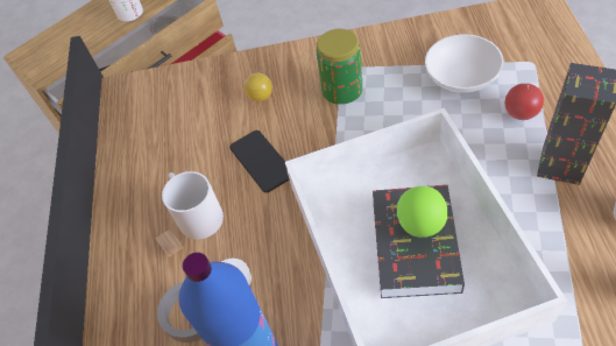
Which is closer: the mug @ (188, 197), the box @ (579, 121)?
The box.
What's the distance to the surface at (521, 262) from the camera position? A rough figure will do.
Roughly 91 centimeters.
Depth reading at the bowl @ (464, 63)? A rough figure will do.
Roughly 121 centimeters.
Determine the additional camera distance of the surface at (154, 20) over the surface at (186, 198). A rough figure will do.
Roughly 77 centimeters.
